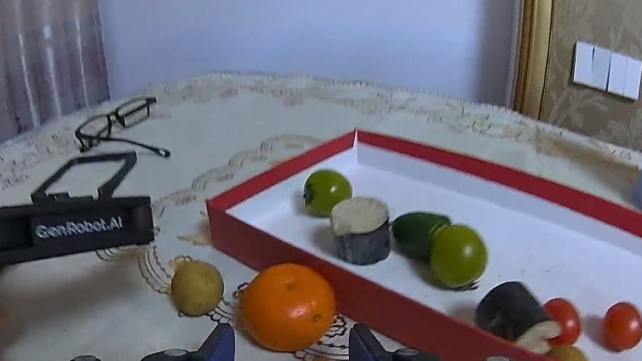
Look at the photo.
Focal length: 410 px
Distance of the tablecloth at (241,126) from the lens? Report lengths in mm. 497
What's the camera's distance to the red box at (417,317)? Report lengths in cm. 17.9
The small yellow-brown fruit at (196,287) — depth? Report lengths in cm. 21.0
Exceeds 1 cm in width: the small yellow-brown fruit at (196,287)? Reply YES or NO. YES
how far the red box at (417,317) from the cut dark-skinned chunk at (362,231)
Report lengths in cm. 6.8
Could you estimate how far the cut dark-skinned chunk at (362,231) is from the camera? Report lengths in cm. 23.1
